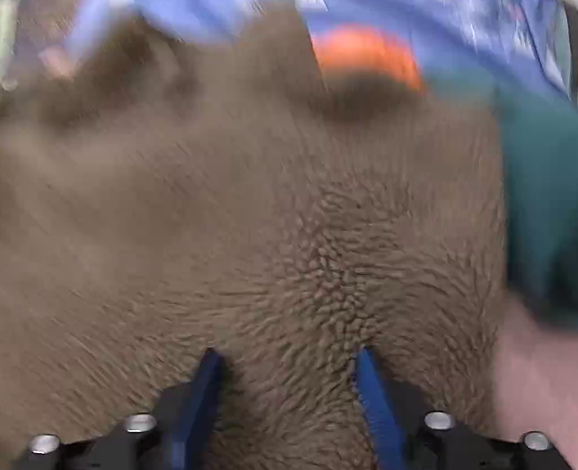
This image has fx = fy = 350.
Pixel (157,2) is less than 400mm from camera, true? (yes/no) no
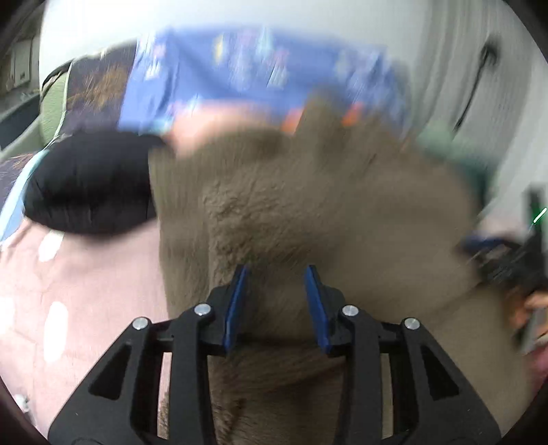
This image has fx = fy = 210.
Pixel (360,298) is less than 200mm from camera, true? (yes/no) yes
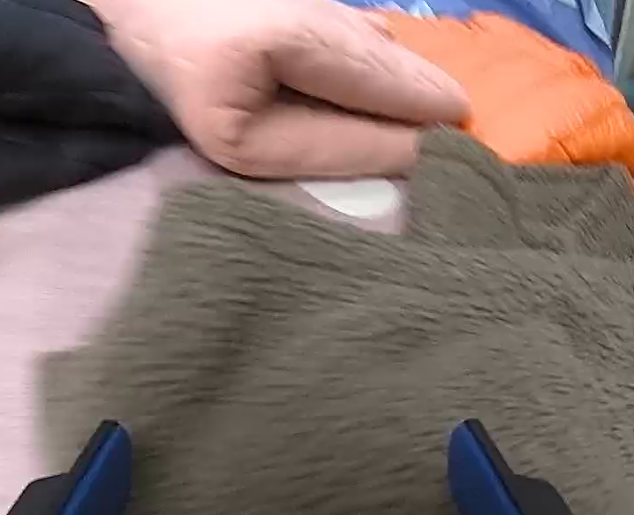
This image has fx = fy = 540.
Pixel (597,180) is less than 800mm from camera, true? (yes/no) yes
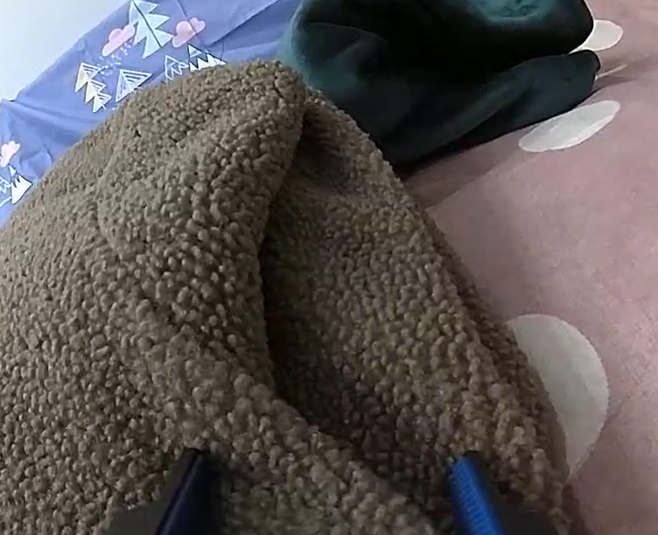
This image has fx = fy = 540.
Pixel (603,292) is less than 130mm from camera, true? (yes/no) no
